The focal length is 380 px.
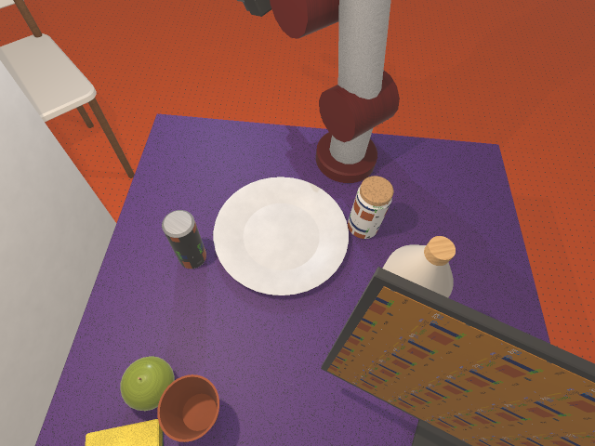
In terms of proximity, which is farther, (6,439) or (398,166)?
(6,439)

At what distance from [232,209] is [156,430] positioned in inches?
16.05

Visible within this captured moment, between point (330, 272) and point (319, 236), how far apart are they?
89 mm

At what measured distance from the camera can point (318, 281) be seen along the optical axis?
27.87 inches

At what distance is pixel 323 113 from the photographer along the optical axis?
75.1 centimetres

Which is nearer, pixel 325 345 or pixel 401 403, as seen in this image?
pixel 401 403

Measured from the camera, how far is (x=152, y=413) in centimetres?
60.2

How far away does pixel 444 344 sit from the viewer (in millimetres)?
291

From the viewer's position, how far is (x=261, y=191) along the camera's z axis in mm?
811

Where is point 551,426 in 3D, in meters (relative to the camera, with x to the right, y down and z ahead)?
(0.218, 0.175, 0.326)

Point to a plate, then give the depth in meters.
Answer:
(281,236), 0.770 meters

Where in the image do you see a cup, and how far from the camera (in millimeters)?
(188, 408), 604 millimeters

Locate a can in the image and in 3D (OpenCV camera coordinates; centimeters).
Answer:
(184, 238), at (-18.5, 2.5, 62.4)

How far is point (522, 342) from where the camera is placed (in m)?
0.238

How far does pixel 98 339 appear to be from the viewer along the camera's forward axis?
0.655 metres

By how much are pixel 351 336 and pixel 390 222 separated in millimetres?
465

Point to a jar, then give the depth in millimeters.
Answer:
(370, 206), 679 millimeters

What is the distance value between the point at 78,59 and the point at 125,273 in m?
1.837

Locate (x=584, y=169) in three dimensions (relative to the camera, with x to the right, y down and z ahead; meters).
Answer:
(1.365, -0.254, 1.811)

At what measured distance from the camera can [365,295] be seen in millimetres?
287
